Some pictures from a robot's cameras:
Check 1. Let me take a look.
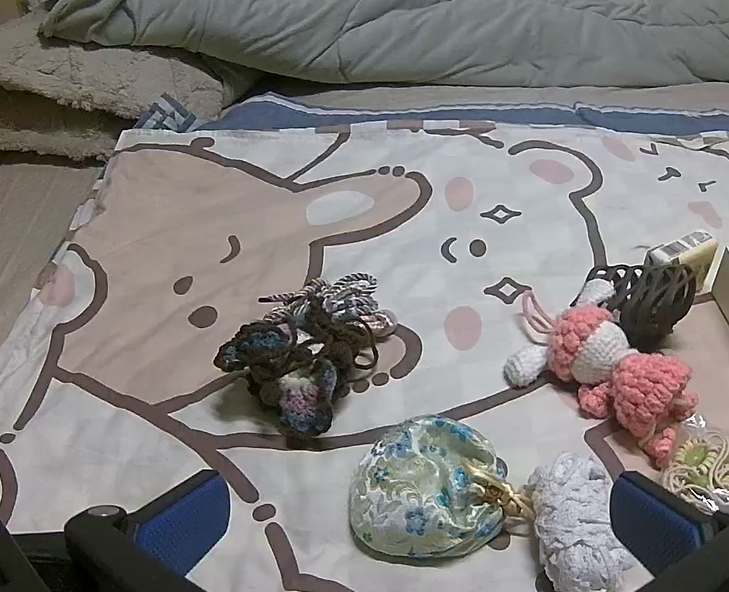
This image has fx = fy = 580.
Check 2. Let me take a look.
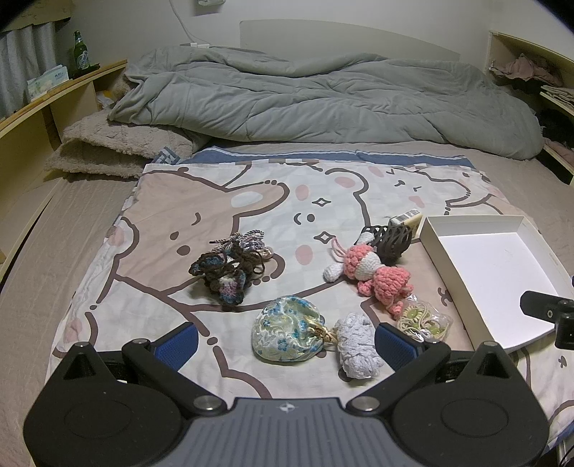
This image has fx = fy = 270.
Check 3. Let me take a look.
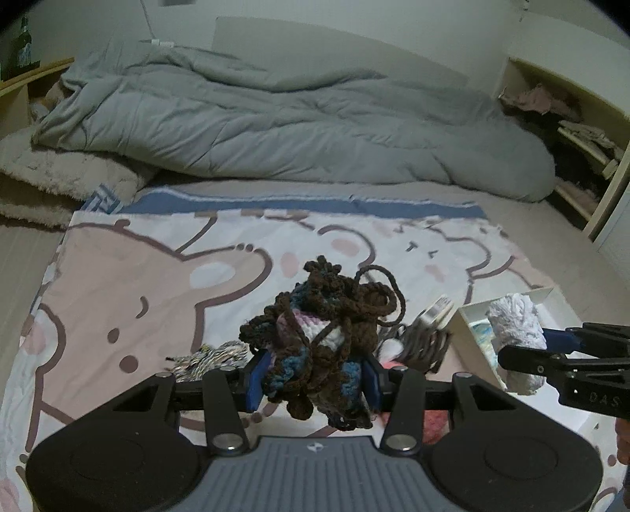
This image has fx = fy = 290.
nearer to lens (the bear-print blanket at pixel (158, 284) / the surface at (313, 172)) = The bear-print blanket at pixel (158, 284)
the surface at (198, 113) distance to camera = 0.529 m
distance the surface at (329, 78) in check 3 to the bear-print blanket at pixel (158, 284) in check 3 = 0.880 m
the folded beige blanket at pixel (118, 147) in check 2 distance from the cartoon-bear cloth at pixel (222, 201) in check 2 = 0.368 m
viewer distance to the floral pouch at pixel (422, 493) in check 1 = 0.304 m
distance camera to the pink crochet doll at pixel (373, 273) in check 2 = 0.366 m
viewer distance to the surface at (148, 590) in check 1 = 0.070 m
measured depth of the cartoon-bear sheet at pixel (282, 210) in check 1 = 0.557 m
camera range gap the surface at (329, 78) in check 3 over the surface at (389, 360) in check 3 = 0.506 m
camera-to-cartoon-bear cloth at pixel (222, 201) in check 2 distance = 0.534 m
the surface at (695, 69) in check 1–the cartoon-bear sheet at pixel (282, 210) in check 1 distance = 0.689 m
